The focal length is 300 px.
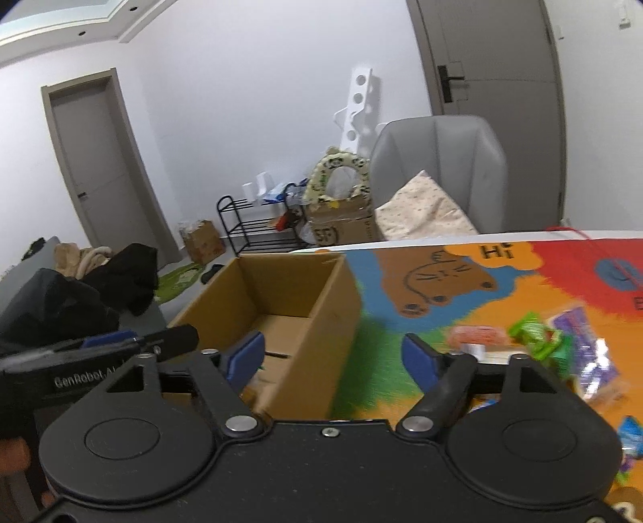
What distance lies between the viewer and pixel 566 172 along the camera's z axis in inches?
55.76

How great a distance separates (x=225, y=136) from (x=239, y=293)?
207.7 cm

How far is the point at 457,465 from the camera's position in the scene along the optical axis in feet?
0.137

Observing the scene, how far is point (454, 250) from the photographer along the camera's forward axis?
47.1cm

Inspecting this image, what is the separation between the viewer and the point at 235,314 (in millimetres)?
382

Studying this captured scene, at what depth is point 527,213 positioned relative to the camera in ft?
5.531

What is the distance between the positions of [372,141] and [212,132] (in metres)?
1.257

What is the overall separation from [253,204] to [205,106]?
91.9cm

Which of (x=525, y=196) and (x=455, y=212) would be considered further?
(x=525, y=196)

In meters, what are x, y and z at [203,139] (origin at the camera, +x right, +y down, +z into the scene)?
(-1.027, -1.023, 2.130)

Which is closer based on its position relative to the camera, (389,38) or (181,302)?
(389,38)

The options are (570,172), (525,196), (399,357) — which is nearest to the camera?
(399,357)

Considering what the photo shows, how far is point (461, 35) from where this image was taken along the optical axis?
48.53 inches

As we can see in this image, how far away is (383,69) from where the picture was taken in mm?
1512

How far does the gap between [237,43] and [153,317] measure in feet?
6.214

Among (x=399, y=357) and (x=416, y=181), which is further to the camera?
(x=416, y=181)

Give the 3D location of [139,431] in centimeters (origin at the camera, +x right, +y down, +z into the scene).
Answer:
(-3.9, 3.4, 4.6)

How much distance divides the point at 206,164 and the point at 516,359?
101.25 inches

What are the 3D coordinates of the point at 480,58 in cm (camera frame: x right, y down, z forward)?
(87.3, -120.5, 127.8)

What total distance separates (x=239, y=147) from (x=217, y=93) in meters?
0.480

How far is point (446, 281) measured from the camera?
0.410 metres

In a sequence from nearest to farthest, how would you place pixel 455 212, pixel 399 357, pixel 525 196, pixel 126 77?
pixel 399 357 → pixel 455 212 → pixel 525 196 → pixel 126 77

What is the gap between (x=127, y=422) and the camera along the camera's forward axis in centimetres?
4.8
